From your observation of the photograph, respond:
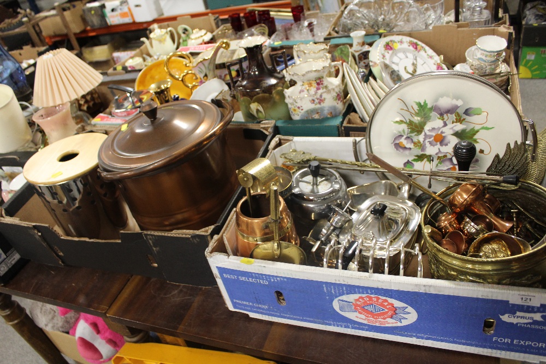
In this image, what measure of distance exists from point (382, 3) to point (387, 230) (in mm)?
1216

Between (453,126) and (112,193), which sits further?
(112,193)

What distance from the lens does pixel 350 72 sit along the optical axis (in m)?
1.12

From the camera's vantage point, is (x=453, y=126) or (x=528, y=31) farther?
(x=528, y=31)

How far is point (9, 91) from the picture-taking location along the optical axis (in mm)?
1414

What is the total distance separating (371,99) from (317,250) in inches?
19.6

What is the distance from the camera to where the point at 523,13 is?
268 cm

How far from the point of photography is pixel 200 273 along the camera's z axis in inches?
35.8

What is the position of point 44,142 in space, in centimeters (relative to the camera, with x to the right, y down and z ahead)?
(-87, -15, 149)

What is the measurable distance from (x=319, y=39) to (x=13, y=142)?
129cm

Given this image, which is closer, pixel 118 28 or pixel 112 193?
pixel 112 193

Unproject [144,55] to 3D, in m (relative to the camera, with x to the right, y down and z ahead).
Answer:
(-0.68, -0.66, 2.06)

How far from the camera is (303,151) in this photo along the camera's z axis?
3.33 feet

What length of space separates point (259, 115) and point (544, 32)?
2107 millimetres

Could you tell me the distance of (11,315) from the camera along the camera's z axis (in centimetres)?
126

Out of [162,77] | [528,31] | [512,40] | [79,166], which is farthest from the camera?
[528,31]

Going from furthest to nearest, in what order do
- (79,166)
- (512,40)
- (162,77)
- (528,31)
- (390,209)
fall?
(528,31)
(162,77)
(512,40)
(79,166)
(390,209)

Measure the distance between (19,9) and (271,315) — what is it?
13.4ft

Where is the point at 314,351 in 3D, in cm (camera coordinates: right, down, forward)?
(8, 34, 78)

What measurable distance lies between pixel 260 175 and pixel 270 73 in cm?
52

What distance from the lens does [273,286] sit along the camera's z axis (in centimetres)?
75

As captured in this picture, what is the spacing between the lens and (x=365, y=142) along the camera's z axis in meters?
0.97

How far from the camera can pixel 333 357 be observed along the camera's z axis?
0.76 m
